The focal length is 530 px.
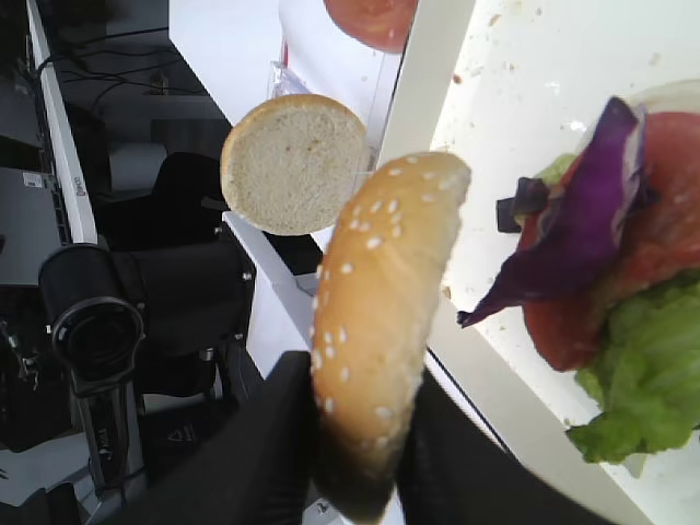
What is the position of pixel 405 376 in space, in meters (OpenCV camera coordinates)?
(0.008, 0.020, 0.080)

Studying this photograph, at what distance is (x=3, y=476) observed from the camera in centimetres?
178.7

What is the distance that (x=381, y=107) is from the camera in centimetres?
28.8

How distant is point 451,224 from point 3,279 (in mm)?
992

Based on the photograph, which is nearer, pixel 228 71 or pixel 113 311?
pixel 113 311

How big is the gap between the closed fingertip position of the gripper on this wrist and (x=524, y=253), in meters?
0.072

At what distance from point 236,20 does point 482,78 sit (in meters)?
0.321

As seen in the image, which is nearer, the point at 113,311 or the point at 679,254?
the point at 679,254

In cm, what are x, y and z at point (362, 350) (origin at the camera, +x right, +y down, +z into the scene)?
(0.1, 1.6, 8.1)

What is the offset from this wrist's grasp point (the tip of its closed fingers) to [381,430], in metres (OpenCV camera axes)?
(0.005, -0.004, -0.036)

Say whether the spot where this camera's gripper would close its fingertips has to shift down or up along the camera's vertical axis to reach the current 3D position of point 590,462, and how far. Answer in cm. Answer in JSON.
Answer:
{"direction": "down", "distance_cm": 2.6}

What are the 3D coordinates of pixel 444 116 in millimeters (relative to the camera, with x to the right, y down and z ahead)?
(44, -63, 258)

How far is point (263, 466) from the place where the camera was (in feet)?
0.236

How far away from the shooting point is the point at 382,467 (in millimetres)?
74

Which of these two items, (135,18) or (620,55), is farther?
(135,18)

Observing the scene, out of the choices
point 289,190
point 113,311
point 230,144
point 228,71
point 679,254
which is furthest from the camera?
point 228,71

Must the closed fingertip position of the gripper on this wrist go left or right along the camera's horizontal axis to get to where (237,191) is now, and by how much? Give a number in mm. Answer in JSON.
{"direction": "left", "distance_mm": 63}

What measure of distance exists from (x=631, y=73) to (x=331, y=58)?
0.203 metres

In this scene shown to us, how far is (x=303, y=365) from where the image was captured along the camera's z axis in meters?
0.103

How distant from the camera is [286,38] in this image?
394 mm

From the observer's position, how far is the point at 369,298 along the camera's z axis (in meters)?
0.081

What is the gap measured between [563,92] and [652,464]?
0.137 m

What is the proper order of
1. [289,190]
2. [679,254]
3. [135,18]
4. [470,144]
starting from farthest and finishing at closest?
[135,18] > [289,190] > [470,144] > [679,254]

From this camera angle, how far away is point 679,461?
18.0 centimetres

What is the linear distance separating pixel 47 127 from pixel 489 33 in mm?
1169

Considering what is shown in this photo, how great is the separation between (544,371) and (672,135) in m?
0.117

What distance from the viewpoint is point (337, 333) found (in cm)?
8.4
